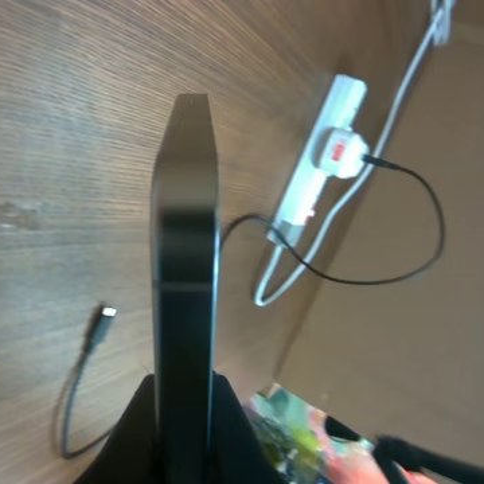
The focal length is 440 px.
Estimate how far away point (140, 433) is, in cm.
6.7
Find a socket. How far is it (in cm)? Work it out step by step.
Position in the image: (342, 102)
Opposite edges: (283, 234), (353, 79)
Size in the image = √((353 - 283)² + (234 - 79)²) = 170 px
True size ≈ 18.8 cm
Depth = focal length × true size / size in the image = 440 × 18.8 / 170 = 48.7 cm
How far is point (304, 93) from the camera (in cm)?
43.9
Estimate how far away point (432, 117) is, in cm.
78.7
